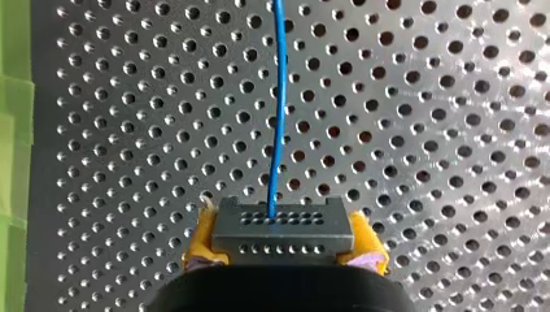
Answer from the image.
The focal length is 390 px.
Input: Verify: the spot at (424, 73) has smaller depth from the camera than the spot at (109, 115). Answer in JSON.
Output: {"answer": true}
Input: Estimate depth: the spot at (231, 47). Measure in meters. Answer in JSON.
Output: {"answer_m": 0.248}
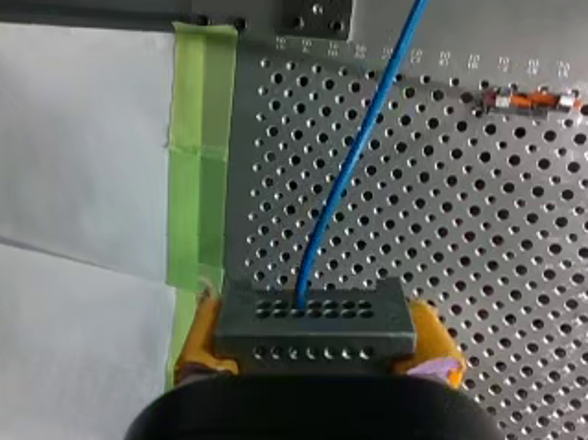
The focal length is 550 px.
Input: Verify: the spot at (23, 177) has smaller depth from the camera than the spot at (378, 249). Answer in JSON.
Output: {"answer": false}
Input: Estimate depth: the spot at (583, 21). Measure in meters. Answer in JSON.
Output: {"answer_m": 0.370}
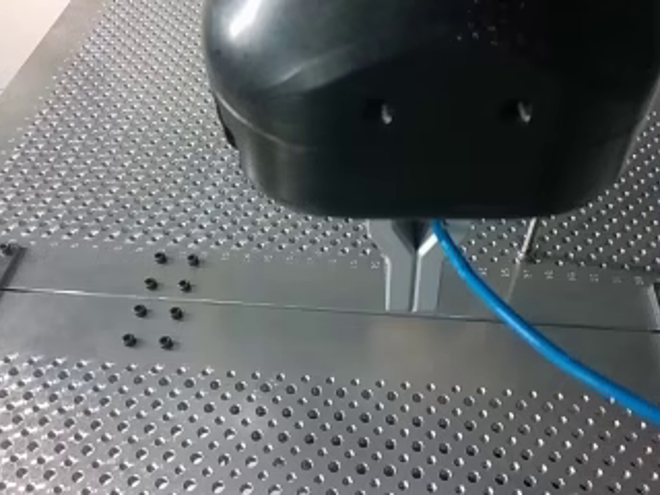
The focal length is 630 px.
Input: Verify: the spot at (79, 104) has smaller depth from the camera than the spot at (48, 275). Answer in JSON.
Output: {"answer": false}
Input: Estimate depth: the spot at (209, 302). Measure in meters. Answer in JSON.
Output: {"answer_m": 0.553}
